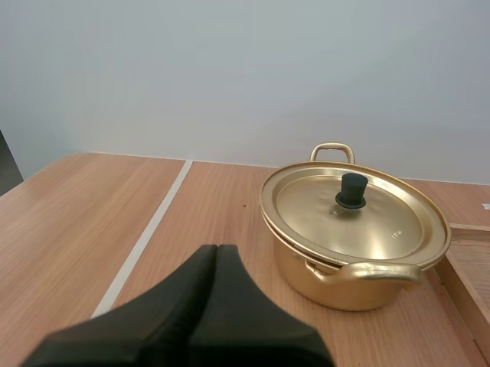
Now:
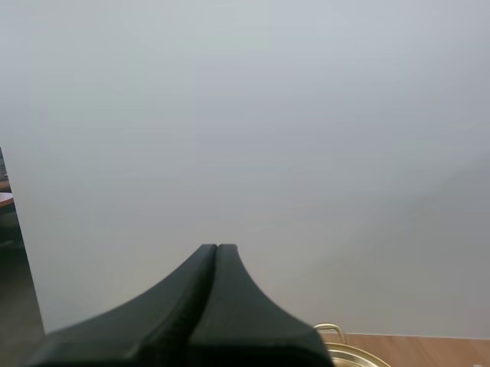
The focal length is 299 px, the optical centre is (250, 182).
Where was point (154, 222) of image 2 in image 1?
[124, 24]
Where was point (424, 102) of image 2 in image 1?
out of view
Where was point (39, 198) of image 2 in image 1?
out of view
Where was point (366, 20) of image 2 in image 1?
out of view
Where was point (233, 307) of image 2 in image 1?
on the gripper
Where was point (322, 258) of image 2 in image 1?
[333, 87]
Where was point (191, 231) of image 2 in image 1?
[171, 40]
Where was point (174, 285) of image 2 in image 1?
on the gripper
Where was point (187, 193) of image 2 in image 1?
out of view
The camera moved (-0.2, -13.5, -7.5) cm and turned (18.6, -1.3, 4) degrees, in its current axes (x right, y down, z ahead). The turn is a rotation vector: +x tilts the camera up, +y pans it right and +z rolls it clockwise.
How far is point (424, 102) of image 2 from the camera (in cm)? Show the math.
Match in image 1: out of view, so can't triangulate
Depth by eye: about 44.2 cm
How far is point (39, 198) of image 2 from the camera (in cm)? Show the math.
Match in image 1: out of view, so can't triangulate
Depth by eye: about 53.9 cm
